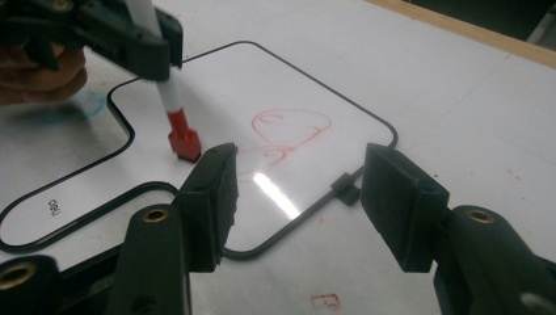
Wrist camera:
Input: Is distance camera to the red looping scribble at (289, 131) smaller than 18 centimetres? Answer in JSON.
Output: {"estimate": false}
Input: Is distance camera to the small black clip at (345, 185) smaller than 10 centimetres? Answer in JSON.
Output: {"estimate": false}
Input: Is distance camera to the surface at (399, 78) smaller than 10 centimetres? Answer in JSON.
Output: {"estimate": false}
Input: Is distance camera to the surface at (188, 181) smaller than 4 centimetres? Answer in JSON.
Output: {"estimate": false}
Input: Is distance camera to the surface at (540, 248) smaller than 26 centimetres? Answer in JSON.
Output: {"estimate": true}
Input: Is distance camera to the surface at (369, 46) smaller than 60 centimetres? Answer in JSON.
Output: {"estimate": true}
